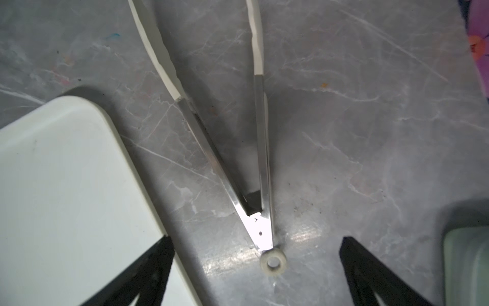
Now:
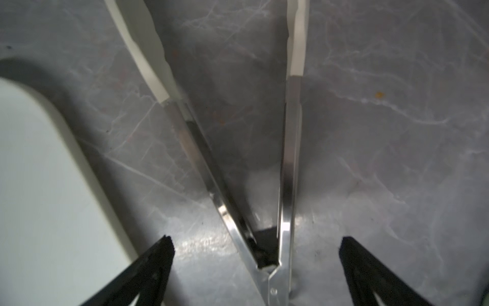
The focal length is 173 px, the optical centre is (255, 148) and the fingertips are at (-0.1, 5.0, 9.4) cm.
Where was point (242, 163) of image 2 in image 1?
[232, 142]
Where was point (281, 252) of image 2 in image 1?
[263, 201]
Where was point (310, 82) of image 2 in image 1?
[274, 81]
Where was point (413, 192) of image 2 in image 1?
[364, 153]
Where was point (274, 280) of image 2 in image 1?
[260, 224]
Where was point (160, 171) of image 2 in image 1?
[174, 153]
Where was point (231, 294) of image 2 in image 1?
[231, 249]
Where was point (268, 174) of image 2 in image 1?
[251, 148]
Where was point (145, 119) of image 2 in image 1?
[164, 117]
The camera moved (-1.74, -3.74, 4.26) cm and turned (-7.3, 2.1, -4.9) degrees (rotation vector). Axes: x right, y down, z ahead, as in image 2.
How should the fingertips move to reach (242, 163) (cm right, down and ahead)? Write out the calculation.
In image 1: (232, 142)
Lens distortion: small
Corrected for the turn = (232, 142) rotated by (7.3, -2.1, 4.9) degrees = (227, 117)
Disparity in y = 117 - 163 = -46 px
Pixels from centre = 117 - 148 = -31 px
Depth = (focal length * move down - pixels from centre * move ahead) / disparity = (173 * (-3.74) - (-31) * 4.26) / (-46) = (-647.02 - (-132.06)) / (-46) = -514.96 / (-46) = 11.2 cm
Right of the camera = (x - centre x) * depth / focal length = (242 - 255) * 11.2 / 173 = -0.8 cm
Down from the camera = (y - centre y) * depth / focal length = (163 - 148) * 11.2 / 173 = 1.0 cm
Offset = (right, down, depth) - fingertips = (-0.8, 1.0, 11.2) - (-0.1, 5.0, 9.4) = (-0.7, -4.0, 1.8) cm
Between the fingers? no
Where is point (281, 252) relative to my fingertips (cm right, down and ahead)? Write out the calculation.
In image 1: (263, 201)
Lens distortion: small
Corrected for the turn = (263, 201) rotated by (7.3, -2.1, 4.9) degrees = (253, 178)
Disparity in y = 178 - 252 = -74 px
Pixels from centre = 178 - 148 = 30 px
Depth = (focal length * move down - pixels from centre * move ahead) / disparity = (173 * (-3.74) - 30 * 4.26) / (-74) = (-647.02 - 127.8) / (-74) = -774.82 / (-74) = 10.5 cm
Right of the camera ≈ 1.6 cm
Down from the camera ≈ 6.0 cm
Offset = (right, down, depth) - fingertips = (1.6, 6.0, 10.5) - (-0.1, 5.0, 9.4) = (1.7, 1.0, 1.1) cm
Between the fingers? maybe
